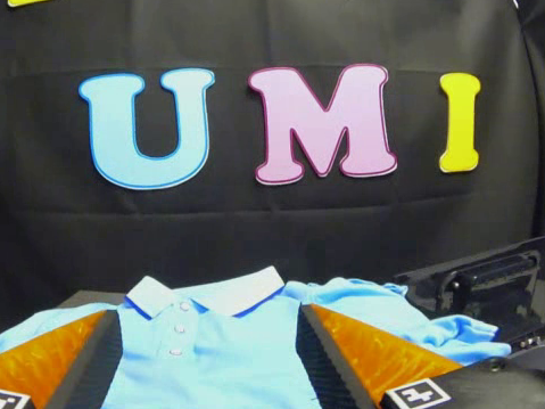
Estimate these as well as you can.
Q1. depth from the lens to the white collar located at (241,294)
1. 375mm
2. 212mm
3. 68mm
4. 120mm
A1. 1. 375mm

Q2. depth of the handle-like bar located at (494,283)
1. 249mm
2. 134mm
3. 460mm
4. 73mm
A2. 3. 460mm

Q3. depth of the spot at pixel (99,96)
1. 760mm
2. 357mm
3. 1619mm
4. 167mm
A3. 1. 760mm

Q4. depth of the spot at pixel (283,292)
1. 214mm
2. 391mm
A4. 2. 391mm

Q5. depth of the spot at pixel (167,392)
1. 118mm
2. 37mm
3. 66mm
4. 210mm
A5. 4. 210mm

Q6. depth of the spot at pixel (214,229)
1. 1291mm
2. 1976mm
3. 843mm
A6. 3. 843mm

